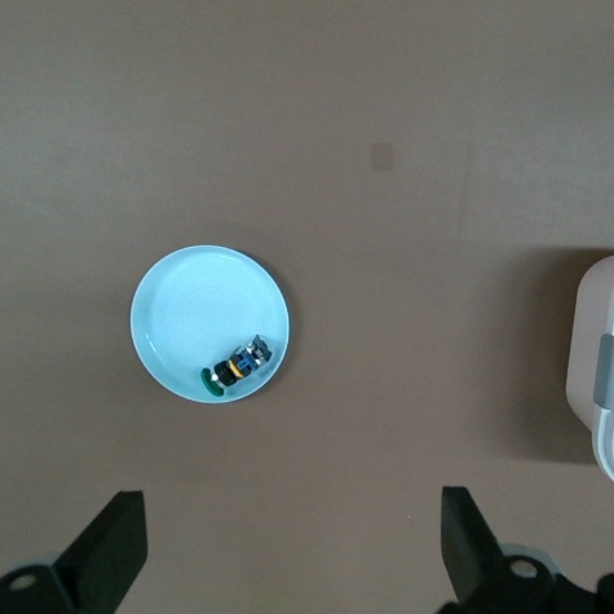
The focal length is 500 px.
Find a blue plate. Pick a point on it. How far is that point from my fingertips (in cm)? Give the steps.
Where the fingertips would meet: at (297, 498), depth ≈ 16.4 cm
Blue plate: at (189, 318), depth ≈ 60.0 cm
Forward = object depth − fingertip depth = 60.0 − 16.4 = 43.6 cm
Right of the fingertips ≈ -15.6 cm
Down from the fingertips ≈ -5.1 cm
Distance = √(forward² + right² + down²) = √(43.6² + (-15.6)² + (-5.1)²) = 46.6 cm
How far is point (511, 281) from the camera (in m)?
0.575
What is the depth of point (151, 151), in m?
0.573
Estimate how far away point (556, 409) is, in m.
0.596
